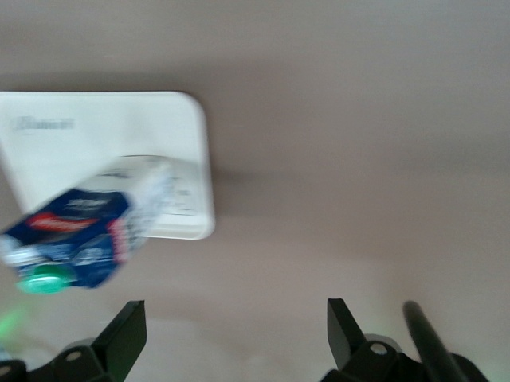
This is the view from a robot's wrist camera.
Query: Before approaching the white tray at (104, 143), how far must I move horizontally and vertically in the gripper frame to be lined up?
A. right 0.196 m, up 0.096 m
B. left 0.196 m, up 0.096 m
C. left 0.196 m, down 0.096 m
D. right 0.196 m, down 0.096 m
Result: B
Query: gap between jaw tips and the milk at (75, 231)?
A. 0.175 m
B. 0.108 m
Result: A
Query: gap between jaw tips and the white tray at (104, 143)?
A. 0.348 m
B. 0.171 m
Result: A
